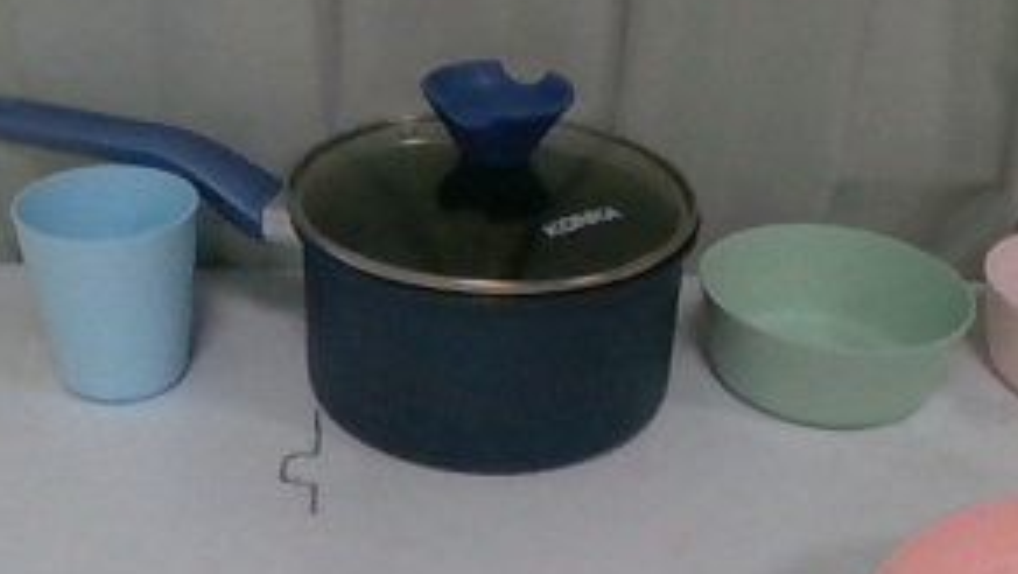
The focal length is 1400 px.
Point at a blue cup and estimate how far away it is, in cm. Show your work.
Pixel: (85, 229)
Endpoints: (104, 166), (104, 400)
Apparent size = 400 - 166 = 234 px
Real size ≈ 10.1 cm
Depth = focal length · real size / apparent size = 1400 · 10.1 / 234 = 60.4 cm
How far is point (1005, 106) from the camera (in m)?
0.647
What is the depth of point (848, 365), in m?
0.575
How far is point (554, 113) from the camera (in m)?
0.538
